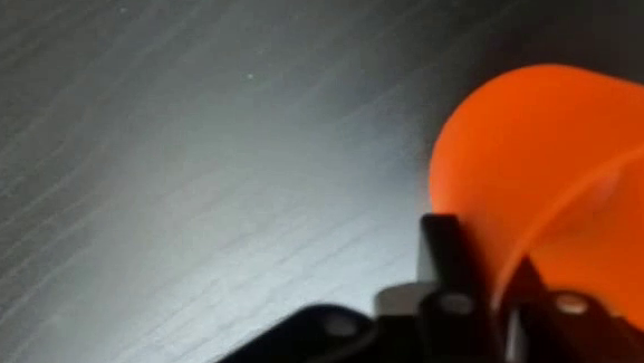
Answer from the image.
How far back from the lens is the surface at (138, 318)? roughly 261 millimetres
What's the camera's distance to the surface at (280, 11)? roughly 231 millimetres
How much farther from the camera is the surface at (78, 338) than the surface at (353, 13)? roughly 37 millimetres
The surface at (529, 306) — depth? roughly 132 millimetres
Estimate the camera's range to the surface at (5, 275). roughly 263 millimetres
